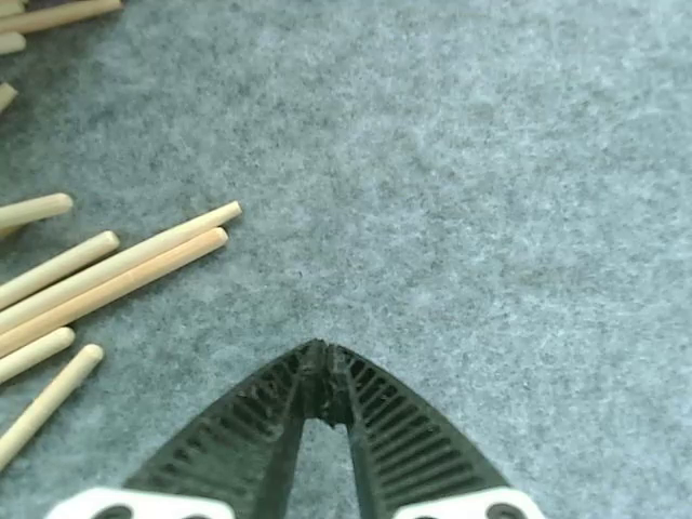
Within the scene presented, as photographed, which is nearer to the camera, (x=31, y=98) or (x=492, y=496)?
(x=492, y=496)

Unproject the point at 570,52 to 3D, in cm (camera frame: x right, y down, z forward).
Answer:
(6.6, -6.5, 15.3)

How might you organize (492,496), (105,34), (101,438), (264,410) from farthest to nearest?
(105,34)
(101,438)
(264,410)
(492,496)

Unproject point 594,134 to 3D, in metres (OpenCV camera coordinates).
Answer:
(0.071, -0.038, 0.148)

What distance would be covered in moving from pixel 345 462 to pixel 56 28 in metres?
0.161

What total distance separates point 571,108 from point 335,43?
0.076 metres

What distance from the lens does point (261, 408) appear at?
9.3 cm

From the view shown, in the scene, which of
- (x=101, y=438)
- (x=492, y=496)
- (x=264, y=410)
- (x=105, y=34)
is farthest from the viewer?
(x=105, y=34)

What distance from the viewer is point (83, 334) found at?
13.9cm

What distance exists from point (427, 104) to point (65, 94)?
11.3 cm

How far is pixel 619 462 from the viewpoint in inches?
5.20

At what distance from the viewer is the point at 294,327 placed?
0.139 metres

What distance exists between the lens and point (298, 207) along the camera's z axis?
14.5 cm

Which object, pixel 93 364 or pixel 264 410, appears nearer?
pixel 264 410

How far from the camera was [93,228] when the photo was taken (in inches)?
5.69

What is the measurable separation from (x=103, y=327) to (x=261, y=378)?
0.066m

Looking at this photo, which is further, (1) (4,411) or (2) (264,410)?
(1) (4,411)

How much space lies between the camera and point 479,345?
0.453 feet

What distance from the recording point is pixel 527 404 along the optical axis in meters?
0.135

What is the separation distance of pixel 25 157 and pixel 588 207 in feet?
0.558

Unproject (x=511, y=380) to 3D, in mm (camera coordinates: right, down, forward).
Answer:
(43, 34, 136)

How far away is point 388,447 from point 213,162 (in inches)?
3.99

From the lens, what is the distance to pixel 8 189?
0.147 metres
